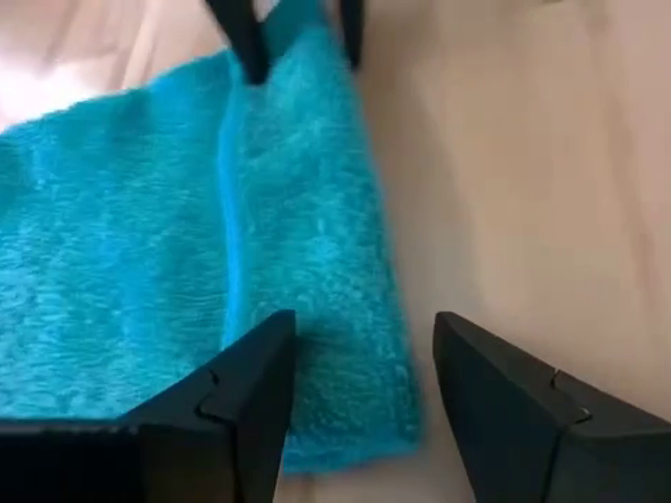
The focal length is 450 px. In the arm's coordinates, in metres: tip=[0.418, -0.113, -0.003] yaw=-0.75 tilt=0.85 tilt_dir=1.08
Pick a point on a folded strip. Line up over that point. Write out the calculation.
Folded strip: pixel (343, 377)
Where the gripper would land: (377, 337)
Error right in the image ≈ -0.010 m
Error up in the image ≈ -0.009 m
Image right, in the arm's axes = (cos(yaw), sin(yaw)) = (cos(-0.75), sin(-0.75)) = (0.732, -0.682)
Image up, in the arm's axes = (-sin(yaw), cos(yaw)) = (0.682, 0.732)
Move = error right × image right + error up × image up = -0.010 × (0.732, -0.682) + (-0.009) × (0.682, 0.732) = (-0.013, 0.000) m
Goal = tip + move = (0.418, -0.113) + (-0.013, 0.000) = (0.405, -0.113) m
Distance to move = √((-0.013)² + 0.000²) = 0.013 m
Lined up to begin with (within 0.02 m)? 0.013 < 0.02, so yes
